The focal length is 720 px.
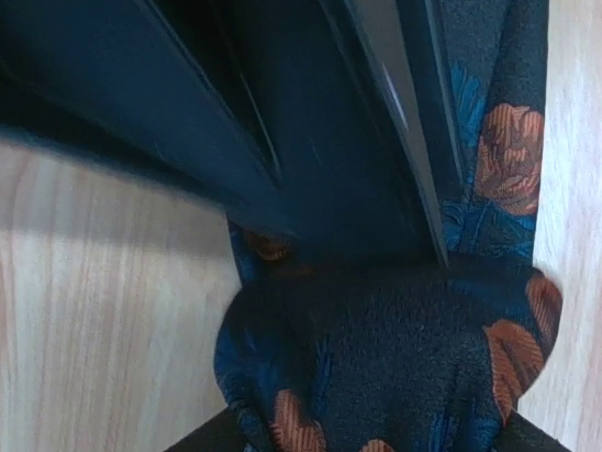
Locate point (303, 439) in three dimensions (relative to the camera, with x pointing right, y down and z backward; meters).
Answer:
(0.001, 0.030, -0.099)

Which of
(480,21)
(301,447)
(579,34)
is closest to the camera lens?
(301,447)

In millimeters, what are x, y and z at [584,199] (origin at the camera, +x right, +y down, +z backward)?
(63, -6, -153)

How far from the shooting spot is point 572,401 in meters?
0.15

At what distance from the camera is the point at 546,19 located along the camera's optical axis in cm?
15.5

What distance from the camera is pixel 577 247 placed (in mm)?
152

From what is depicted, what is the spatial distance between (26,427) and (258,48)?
110mm

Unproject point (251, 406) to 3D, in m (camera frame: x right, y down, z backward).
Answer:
(-0.008, 0.028, -0.111)

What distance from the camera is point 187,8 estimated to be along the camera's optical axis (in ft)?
0.31

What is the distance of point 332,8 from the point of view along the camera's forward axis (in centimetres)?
8.6

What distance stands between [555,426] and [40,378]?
0.378 ft

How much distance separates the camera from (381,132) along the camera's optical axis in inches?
4.00

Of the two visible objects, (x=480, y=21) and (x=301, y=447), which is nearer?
(x=301, y=447)

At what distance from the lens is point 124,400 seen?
16.1cm

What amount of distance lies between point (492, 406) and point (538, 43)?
83 millimetres

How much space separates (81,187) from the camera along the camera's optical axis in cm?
16.6

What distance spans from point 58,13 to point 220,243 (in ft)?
0.23

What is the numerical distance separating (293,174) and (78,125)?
3.2cm

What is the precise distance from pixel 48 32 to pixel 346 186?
46 millimetres

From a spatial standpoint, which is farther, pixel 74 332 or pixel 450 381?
pixel 74 332

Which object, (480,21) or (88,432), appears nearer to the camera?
(480,21)

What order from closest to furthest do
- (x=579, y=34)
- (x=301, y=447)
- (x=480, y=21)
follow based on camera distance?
(x=301, y=447), (x=480, y=21), (x=579, y=34)

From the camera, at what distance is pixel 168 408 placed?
16.0 centimetres
